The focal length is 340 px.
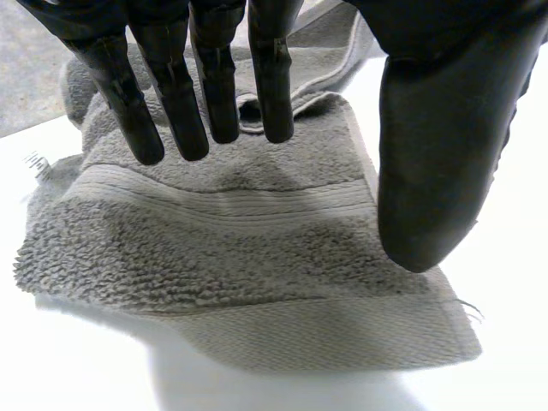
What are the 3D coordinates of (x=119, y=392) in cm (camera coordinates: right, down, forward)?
(-6.1, 7.2, 13.1)

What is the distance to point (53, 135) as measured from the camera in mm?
532

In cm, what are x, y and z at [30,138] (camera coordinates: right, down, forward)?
(-40.5, -11.6, 55.2)

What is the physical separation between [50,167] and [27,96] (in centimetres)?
45.2

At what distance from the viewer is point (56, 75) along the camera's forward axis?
0.621 metres

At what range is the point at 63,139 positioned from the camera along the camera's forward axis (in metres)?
0.497

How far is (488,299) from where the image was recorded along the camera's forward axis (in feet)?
0.445

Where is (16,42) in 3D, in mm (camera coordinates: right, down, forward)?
(-446, -287, 577)

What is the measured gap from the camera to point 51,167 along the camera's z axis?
293mm

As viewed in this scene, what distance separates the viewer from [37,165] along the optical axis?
0.880 ft

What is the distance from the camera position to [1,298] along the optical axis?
17.1 centimetres

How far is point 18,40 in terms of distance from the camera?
57.7cm

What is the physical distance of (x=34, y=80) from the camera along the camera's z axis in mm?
607
